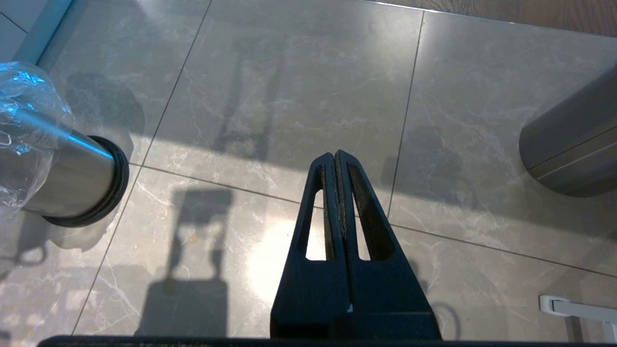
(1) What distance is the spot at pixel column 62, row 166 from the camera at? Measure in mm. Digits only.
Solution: 575
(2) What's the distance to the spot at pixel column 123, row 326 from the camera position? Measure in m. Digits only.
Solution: 0.575
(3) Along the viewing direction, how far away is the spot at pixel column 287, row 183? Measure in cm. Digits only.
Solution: 70.1
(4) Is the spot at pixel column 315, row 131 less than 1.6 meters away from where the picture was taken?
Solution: Yes
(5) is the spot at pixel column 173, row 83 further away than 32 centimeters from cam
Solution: Yes
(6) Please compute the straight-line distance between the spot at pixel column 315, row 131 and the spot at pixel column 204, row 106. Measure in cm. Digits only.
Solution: 28.9
